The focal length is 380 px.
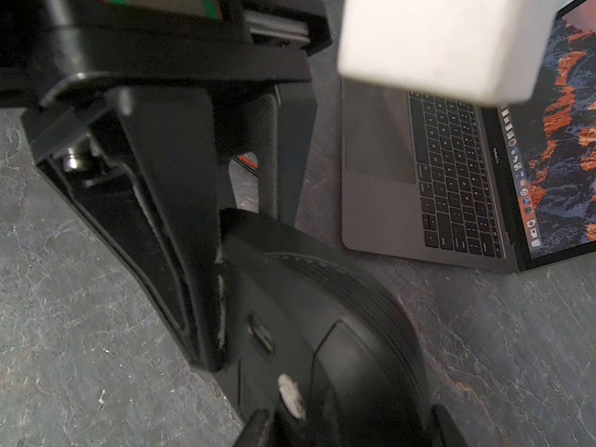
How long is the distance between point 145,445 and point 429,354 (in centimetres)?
24.1

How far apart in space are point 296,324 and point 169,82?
5.9cm

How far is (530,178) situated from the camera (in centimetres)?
42.1

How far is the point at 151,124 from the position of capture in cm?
8.9

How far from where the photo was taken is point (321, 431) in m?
0.084

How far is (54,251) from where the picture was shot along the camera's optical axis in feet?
0.999

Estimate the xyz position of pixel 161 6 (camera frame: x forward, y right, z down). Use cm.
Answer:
(9.1, -3.0, -4.6)

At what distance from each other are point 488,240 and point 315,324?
0.393 metres

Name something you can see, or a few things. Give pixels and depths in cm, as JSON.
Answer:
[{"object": "black mouse", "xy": [359, 343], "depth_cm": 7.9}, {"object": "laptop", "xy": [400, 164], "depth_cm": 42.8}]

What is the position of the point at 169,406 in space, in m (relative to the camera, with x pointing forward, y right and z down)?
(0.280, -0.089, 0.122)

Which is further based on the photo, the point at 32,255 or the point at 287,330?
the point at 32,255

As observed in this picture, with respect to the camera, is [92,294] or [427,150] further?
[427,150]

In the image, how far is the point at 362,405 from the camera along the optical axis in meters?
0.078

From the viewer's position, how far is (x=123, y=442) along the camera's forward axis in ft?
0.872

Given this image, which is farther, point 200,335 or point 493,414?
point 493,414

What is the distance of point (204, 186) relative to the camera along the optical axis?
10.0 centimetres

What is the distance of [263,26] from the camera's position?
0.118 m

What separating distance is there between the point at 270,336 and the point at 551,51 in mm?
533
